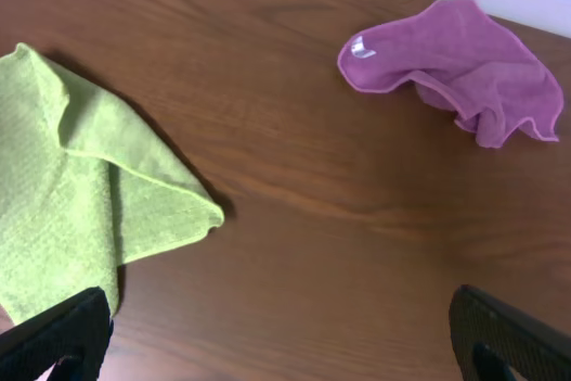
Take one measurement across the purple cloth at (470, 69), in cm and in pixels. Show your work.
Actual span: about 25.5 cm
Opposite edges: (375, 27), (560, 110)
Apparent span = sqrt((560 - 375)^2 + (110 - 27)^2) = 203 px
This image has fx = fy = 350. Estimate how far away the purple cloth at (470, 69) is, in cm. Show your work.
Depth = focal length * actual span / apparent span = 350 * 25.5 / 203 = 44.0 cm
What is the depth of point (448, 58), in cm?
43.9
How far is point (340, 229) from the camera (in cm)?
39.7
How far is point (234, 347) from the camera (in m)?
0.354
